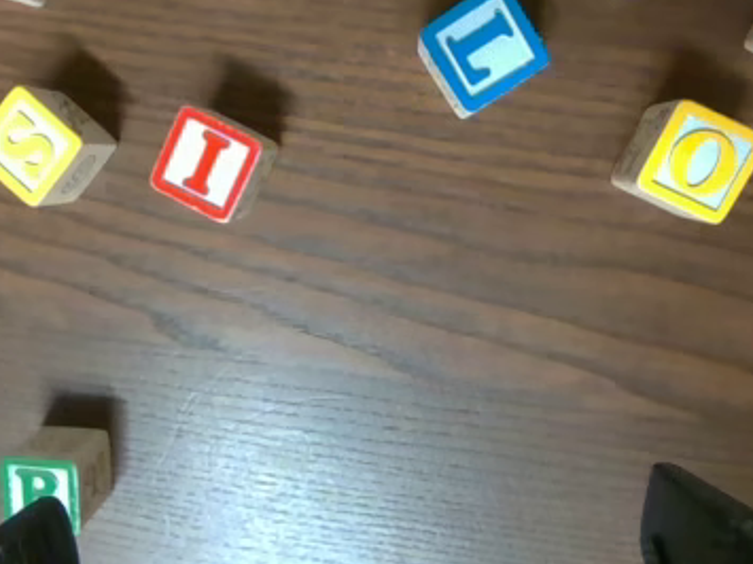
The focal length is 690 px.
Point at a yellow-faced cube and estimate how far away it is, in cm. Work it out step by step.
Position in the image: (694, 151)
Endpoints: (635, 133), (744, 187)
Apparent size = sqrt((744 - 635)^2 + (187 - 133)^2) = 122 px
Real size: about 3.6 cm
Depth = focal length * real size / apparent size = 690 * 3.6 / 122 = 20.4 cm
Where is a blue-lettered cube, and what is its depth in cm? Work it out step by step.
Position in the image: (482, 49)
Endpoints: (435, 77), (529, 19)
Apparent size = sqrt((529 - 435)^2 + (77 - 19)^2) = 110 px
Real size: about 3.3 cm
Depth = focal length * real size / apparent size = 690 * 3.3 / 110 = 20.7 cm
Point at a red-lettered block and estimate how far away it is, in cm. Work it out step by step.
Position in the image: (213, 166)
Endpoints: (192, 206), (233, 123)
Apparent size = sqrt((233 - 192)^2 + (206 - 123)^2) = 93 px
Real size: about 3.1 cm
Depth = focal length * real size / apparent size = 690 * 3.1 / 93 = 23.0 cm
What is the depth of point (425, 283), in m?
0.256
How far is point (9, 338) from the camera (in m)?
0.276
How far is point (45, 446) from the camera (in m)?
0.261
